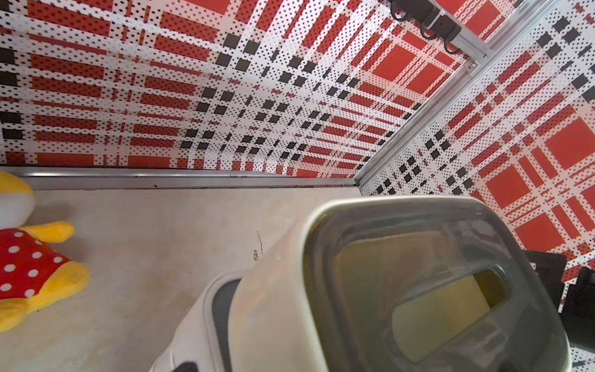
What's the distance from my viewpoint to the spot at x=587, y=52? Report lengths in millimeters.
498mm
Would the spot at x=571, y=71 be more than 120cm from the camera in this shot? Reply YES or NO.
NO
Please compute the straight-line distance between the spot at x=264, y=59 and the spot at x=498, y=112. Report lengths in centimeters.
51.0cm
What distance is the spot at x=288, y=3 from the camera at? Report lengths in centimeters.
44.4cm
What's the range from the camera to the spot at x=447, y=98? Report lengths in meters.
0.709m
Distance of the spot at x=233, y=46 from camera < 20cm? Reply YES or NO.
NO
